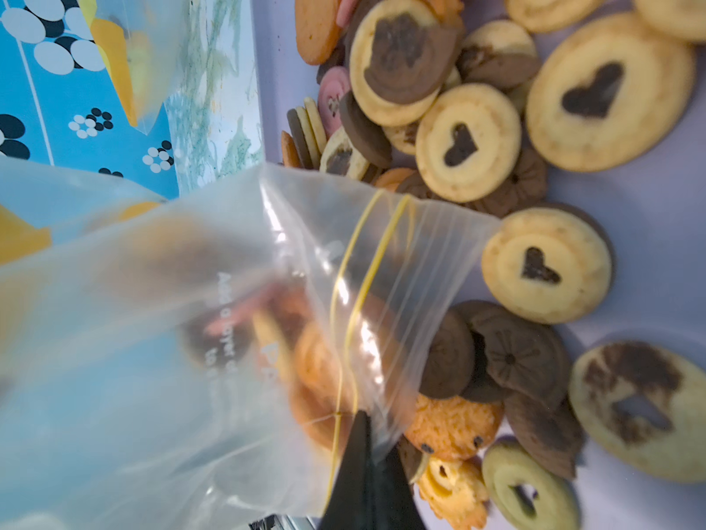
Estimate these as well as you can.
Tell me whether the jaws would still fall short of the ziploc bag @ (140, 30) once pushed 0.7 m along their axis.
nope

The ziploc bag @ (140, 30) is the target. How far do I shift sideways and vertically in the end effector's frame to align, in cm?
left by 25.0 cm, up by 15.4 cm

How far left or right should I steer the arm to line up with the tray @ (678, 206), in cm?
right by 7.1 cm

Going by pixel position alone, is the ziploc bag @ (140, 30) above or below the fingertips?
above

